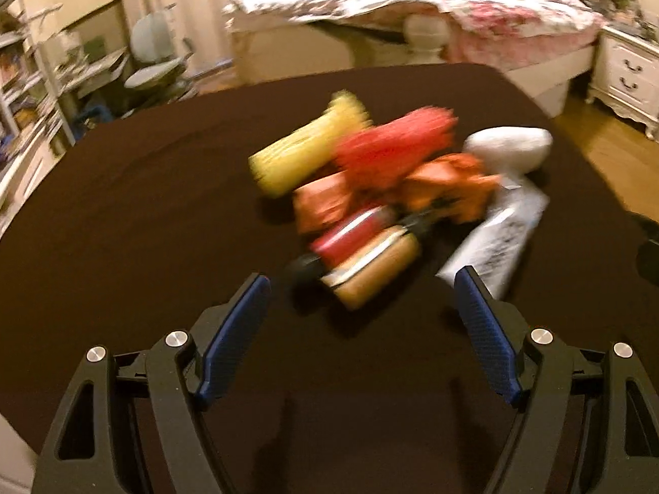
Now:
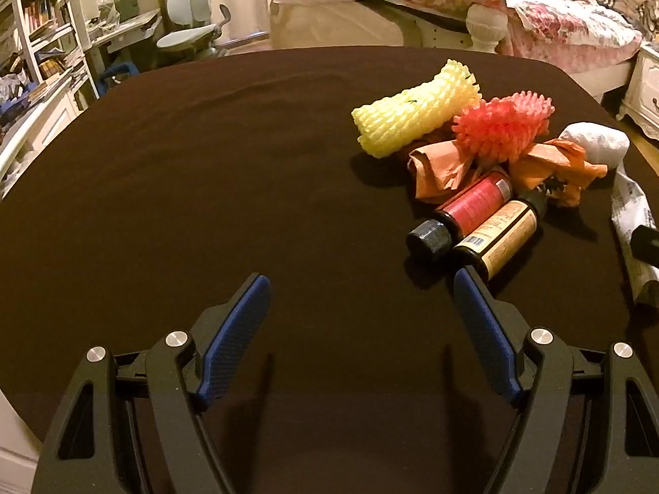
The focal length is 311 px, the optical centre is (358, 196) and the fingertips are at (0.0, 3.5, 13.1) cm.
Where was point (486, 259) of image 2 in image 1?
[346, 289]
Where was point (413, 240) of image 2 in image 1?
[289, 275]
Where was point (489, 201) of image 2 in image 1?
[361, 231]
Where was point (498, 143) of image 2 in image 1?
[375, 171]
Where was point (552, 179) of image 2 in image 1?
[438, 198]
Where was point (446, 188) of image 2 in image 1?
[327, 222]
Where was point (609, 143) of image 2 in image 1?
[519, 146]
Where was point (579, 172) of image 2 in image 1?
[465, 187]
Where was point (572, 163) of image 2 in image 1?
[455, 181]
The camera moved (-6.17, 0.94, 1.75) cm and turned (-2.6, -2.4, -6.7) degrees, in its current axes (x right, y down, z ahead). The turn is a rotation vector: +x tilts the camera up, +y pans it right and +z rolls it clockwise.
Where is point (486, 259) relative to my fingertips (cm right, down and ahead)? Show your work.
Match in image 1: (346, 289)
Lens distortion: too large to triangulate
Estimated depth ≈ 12.7 cm
Right of the camera ≈ 5.7 cm
Down from the camera ≈ 2.8 cm
From the fingertips = (right, down, depth) - fingertips = (5.7, 2.8, 12.7) - (0.0, 3.5, 13.1) = (5.7, -0.7, -0.4) cm
Between the fingers? no
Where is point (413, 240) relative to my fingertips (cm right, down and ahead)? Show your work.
Match in image 1: (289, 275)
Lens distortion: small
Corrected for the turn = (289, 275) rotated by (2.6, 2.4, 6.7) degrees = (295, 252)
Disparity in x = 295 - 413 = -118 px
Pixels from centre = 295 - 358 = -63 px
Depth = (focal length * move right - pixels from centre * move ahead) / disparity = (311 * (-6.17) - (-63) * 1.75) / (-118) = (-1918.87 - (-110.25)) / (-118) = -1808.62 / (-118) = 15.3 cm
Right of the camera = (x - centre x) * depth / focal length = (413 - 358) * 15.3 / 311 = 2.7 cm
Down from the camera = (y - centre y) * depth / focal length = (240 - 196) * 15.3 / 311 = 2.2 cm
From the fingertips = (right, down, depth) - fingertips = (2.7, 2.2, 15.3) - (0.0, 3.5, 13.1) = (2.7, -1.3, 2.2) cm
Between the fingers? no
